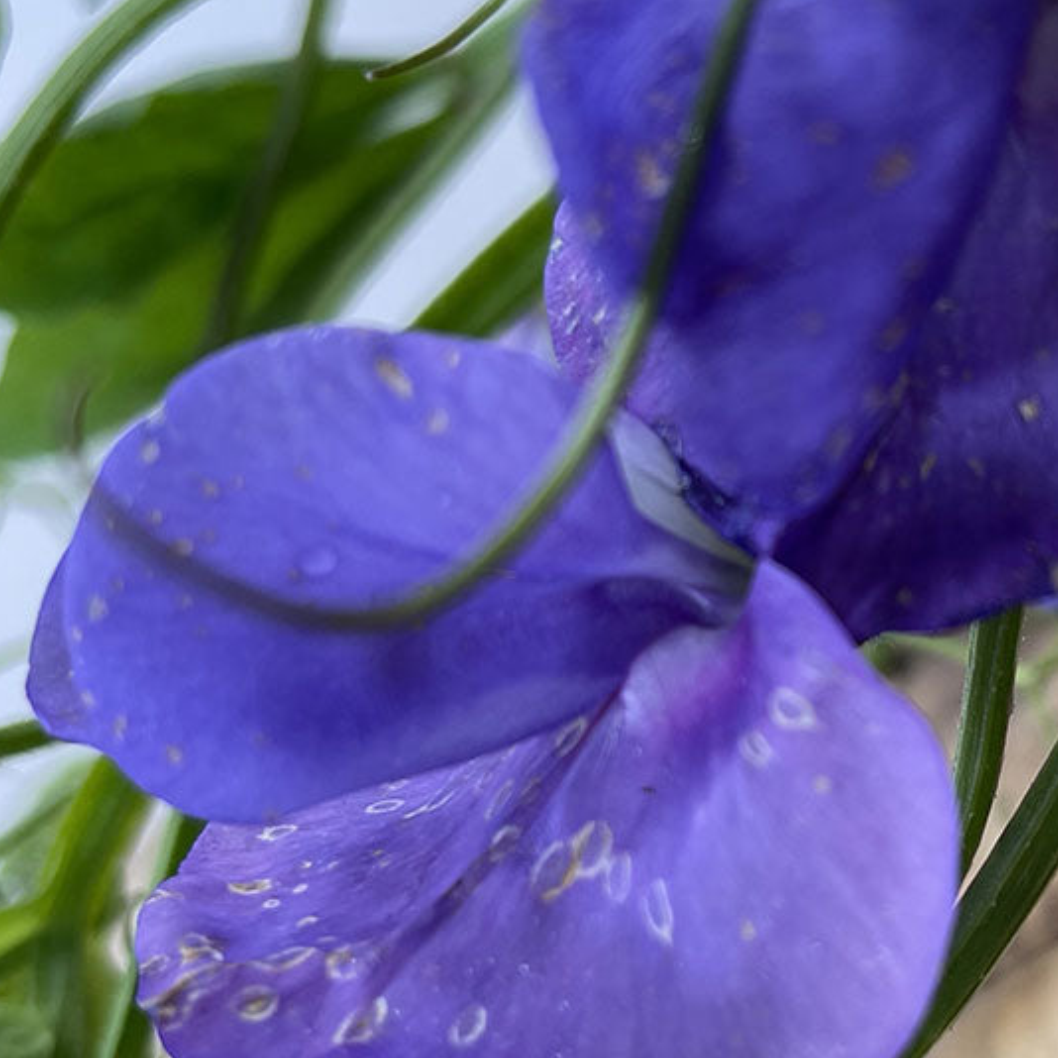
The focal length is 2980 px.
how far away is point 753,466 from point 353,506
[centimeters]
My estimate is 2 cm.
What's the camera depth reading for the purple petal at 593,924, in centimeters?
Roughly 13 cm.
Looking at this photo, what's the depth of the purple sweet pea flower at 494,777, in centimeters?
14 cm.
